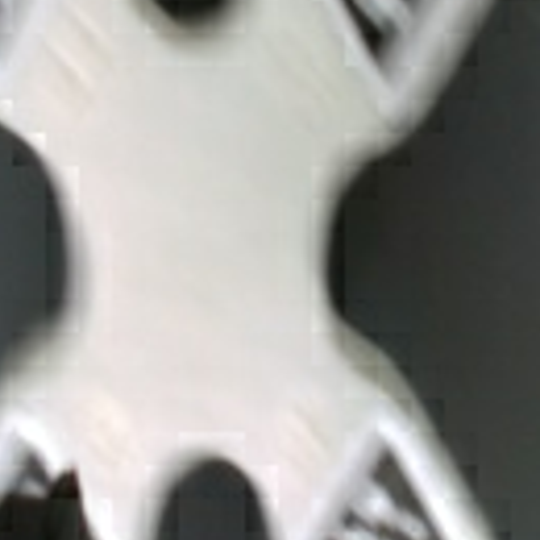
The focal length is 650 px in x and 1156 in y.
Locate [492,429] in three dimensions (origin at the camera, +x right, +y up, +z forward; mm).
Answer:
(57, -23, 167)

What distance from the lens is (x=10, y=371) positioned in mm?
168

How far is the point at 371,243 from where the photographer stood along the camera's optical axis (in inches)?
6.25

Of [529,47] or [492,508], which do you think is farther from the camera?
[492,508]

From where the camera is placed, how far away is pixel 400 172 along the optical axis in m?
0.155

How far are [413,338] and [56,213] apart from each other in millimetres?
88

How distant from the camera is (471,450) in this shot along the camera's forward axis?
0.168 meters

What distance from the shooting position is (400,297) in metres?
0.161

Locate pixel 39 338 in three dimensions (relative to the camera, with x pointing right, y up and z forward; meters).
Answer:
(-0.056, -0.009, 0.167)

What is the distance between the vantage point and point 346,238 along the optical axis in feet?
0.521

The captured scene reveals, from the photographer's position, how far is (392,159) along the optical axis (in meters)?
0.154

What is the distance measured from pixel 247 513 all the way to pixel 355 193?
0.056 metres

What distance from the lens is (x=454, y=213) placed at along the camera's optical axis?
0.156 meters

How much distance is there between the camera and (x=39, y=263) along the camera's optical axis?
0.162 metres

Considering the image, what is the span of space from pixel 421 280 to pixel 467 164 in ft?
0.064

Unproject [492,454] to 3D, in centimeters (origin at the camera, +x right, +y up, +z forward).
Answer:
(5.7, -2.7, 16.8)

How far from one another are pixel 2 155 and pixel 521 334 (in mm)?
127

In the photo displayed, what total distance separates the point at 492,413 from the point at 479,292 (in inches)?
0.76
